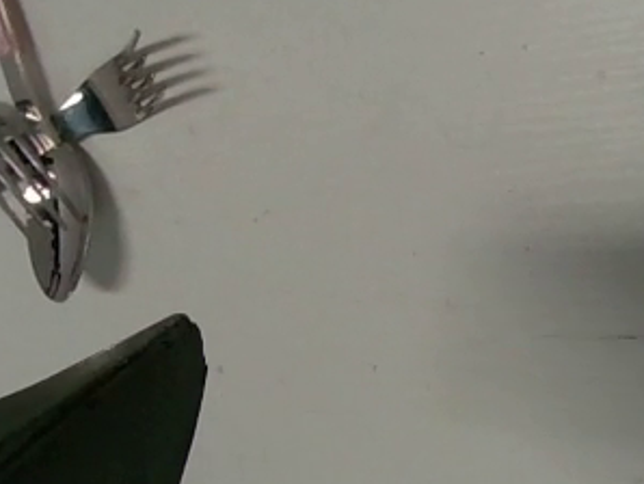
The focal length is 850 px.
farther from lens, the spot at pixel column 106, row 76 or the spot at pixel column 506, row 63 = spot at pixel column 106, row 76
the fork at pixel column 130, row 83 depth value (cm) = 32.7
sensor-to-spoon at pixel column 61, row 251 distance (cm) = 35.1
